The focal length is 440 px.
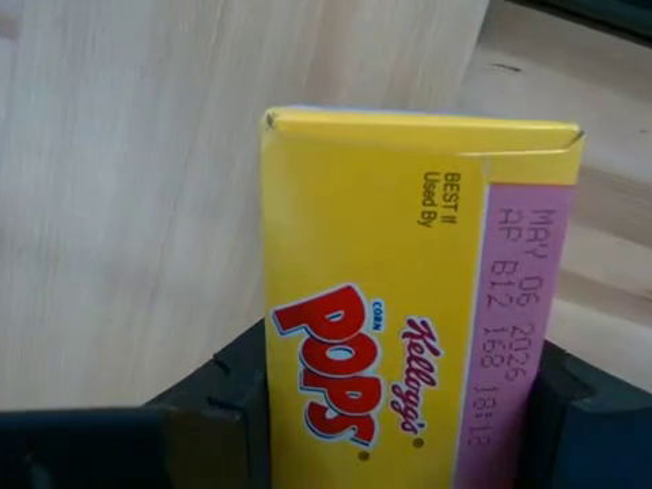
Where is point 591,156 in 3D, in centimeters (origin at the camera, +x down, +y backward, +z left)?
(-4.7, -23.4, -14.3)

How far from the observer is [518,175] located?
59mm

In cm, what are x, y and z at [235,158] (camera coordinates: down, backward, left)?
(-3.9, -20.3, 4.1)

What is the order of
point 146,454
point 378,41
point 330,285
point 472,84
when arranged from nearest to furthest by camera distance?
point 146,454 < point 330,285 < point 378,41 < point 472,84

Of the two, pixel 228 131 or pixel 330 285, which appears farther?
pixel 228 131

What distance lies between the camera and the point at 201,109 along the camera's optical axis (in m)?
0.200

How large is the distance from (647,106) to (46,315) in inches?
12.92

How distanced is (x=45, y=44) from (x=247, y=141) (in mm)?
100

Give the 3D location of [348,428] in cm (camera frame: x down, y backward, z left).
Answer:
(2.8, -6.8, -0.3)

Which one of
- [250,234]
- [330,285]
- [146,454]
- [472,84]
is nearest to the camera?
[146,454]

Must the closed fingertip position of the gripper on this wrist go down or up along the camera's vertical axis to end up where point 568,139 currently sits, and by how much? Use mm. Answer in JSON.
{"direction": "up", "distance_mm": 33}

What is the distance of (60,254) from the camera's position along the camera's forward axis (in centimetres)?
21.7

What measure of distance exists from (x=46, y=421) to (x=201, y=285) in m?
0.183

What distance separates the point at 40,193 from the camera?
21.2 cm

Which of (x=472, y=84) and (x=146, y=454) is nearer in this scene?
(x=146, y=454)

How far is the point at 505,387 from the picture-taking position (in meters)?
0.067

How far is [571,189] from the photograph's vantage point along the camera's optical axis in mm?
60

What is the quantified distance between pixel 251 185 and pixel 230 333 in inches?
2.91

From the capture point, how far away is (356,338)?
64 mm

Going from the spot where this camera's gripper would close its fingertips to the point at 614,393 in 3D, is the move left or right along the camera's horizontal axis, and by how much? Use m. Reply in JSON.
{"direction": "right", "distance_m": 0.028}

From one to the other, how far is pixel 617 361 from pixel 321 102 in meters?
0.228

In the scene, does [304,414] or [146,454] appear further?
[304,414]

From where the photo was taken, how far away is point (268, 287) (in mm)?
64

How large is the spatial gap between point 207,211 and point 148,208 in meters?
0.028

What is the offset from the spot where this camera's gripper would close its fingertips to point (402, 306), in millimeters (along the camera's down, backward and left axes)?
(-10, 46, 3)

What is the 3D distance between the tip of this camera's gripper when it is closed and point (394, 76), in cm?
12.5

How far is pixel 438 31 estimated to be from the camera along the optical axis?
187mm
